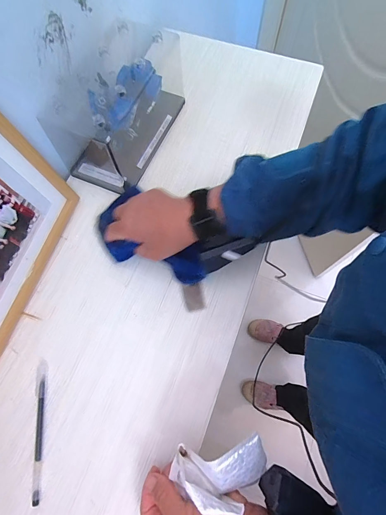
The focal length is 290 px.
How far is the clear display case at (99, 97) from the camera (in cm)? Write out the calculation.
Edges: (157, 29), (72, 175)
True size across the line of sight ≈ 26.1 cm
Size in pixels = √((157 - 72)² + (175 - 29)²) = 169 px
Distance from the camera = focal length × true size / size in pixels = 290 × 26.1 / 169 = 44.8 cm
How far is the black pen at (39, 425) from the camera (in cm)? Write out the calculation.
Edges: (43, 360), (34, 507)
True size across the line of sight ≈ 17.1 cm
Size in pixels = √((43 - 34)² + (507 - 360)²) = 147 px
Distance from the camera = focal length × true size / size in pixels = 290 × 17.1 / 147 = 33.7 cm
